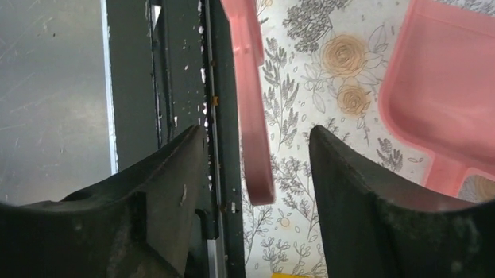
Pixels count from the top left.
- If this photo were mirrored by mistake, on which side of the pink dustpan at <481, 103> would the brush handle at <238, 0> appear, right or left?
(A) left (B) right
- B
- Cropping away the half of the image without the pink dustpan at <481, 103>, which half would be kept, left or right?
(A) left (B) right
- B
